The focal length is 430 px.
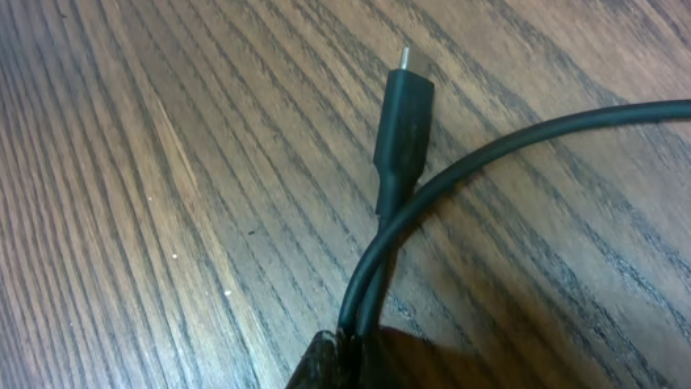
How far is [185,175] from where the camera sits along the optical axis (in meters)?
0.124

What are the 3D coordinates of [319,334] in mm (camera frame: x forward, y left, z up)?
(104, 6, -34)

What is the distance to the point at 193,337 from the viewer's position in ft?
0.378

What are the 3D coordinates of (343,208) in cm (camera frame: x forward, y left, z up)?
(11.0, 0.0, -0.4)

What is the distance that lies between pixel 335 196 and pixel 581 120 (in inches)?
2.42

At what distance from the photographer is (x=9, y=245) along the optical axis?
0.136 m

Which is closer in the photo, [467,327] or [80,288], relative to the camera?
[467,327]

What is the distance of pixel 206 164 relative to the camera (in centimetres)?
12.2

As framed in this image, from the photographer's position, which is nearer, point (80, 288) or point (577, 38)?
point (577, 38)

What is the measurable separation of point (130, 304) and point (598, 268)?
0.122m

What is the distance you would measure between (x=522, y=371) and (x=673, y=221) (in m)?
0.047

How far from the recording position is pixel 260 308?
11.2 centimetres

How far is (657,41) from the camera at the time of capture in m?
0.097

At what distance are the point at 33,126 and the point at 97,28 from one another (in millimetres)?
38

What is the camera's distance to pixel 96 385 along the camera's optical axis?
12.1 centimetres

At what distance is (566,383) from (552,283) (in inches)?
0.85

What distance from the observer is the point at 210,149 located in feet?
0.403

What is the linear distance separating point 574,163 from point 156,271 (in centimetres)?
11.3

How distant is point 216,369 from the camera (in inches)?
4.42

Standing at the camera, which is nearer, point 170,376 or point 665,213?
point 665,213

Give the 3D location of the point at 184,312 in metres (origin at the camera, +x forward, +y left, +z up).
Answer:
(0.117, 0.044, -0.032)
